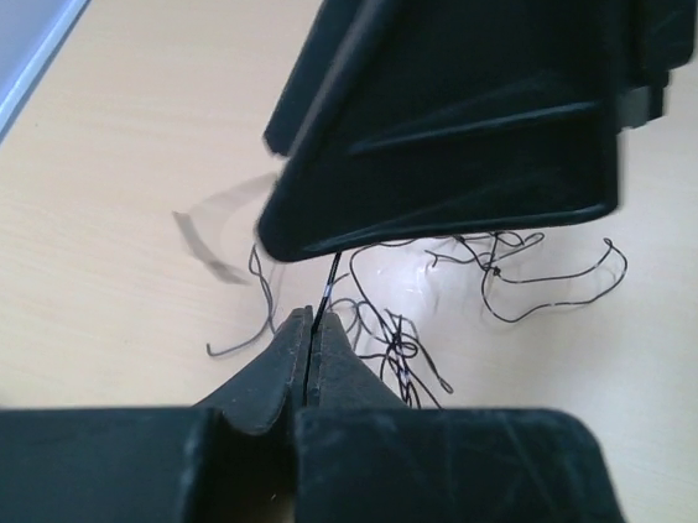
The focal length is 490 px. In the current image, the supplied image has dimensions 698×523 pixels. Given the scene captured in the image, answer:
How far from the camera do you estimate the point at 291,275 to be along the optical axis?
0.374 metres

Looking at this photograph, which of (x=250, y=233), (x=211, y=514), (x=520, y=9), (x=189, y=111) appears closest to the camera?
(x=211, y=514)

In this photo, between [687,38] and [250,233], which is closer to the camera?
[687,38]

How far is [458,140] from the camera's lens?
0.102m

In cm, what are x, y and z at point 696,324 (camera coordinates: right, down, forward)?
(22.6, 4.1, 31.9)

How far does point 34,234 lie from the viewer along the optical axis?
427 millimetres

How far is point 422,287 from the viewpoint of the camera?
0.355 metres

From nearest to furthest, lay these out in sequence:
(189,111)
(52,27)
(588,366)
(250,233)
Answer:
1. (588,366)
2. (250,233)
3. (189,111)
4. (52,27)

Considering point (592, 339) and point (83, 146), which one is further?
point (83, 146)

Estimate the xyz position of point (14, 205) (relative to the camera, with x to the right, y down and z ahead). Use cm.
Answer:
(-31.6, -5.3, 44.4)

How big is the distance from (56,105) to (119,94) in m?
0.071

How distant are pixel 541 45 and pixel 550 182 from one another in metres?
0.028

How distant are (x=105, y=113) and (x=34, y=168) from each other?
0.087 metres

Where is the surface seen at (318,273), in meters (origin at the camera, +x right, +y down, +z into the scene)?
(-0.023, 0.010, 0.371)

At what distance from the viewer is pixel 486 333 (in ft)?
1.101

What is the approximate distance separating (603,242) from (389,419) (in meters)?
0.363

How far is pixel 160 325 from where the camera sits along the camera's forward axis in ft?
1.226

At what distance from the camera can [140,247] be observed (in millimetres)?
405

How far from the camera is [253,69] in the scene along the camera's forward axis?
18.24 inches

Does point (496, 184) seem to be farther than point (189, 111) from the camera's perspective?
No

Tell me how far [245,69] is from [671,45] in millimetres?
427

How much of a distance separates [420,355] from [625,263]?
0.156m

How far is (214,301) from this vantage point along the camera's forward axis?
375 mm
